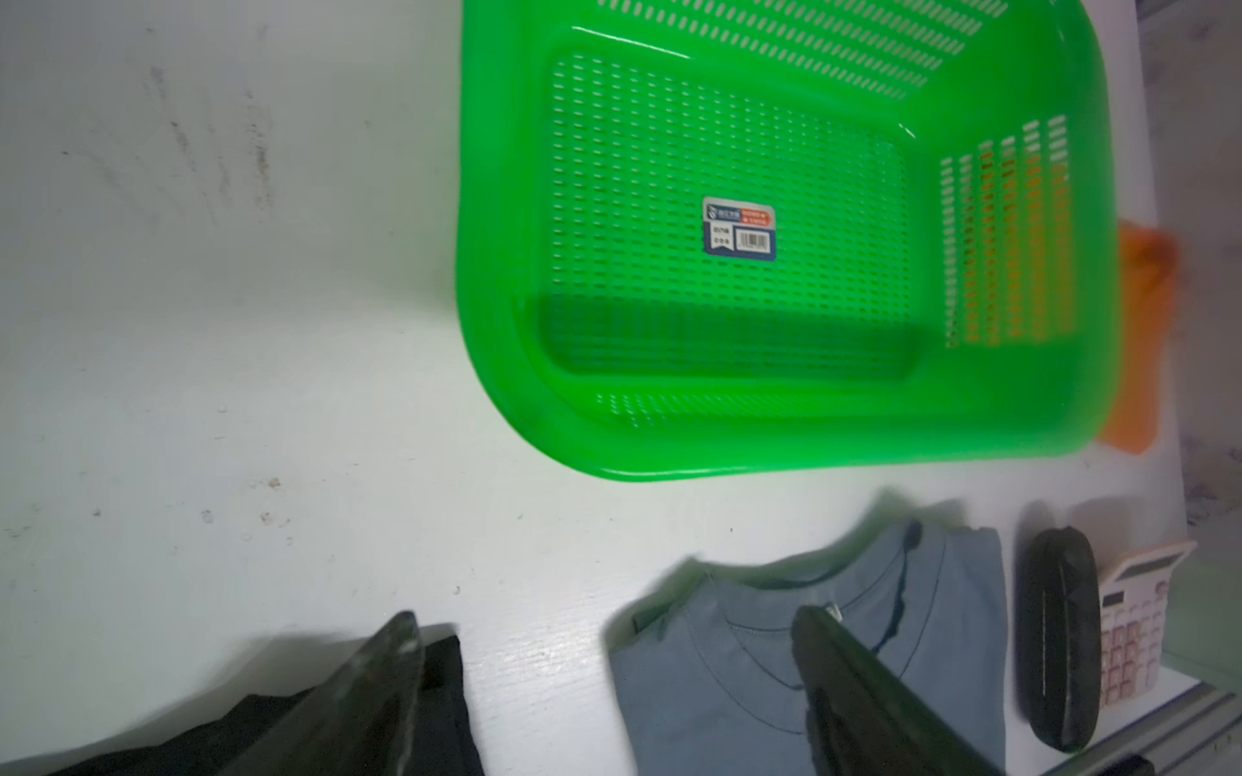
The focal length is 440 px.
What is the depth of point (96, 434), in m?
0.181
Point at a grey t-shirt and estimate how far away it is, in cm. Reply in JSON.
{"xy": [705, 672], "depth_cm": 25.2}
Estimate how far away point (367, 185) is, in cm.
21.7
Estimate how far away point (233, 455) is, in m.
0.196
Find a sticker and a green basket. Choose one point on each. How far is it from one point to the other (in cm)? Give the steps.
Sticker: pixel (739, 224), depth ~ 28.8 cm
Green basket: pixel (786, 235), depth ~ 30.1 cm
Gap in the image plane ~ 3.6 cm
Depth gap = 30.1 - 28.8 = 1.3 cm
Straight-line distance = sqrt(gap in the image plane**2 + depth gap**2) = sqrt(3.6**2 + 1.3**2) = 3.8 cm
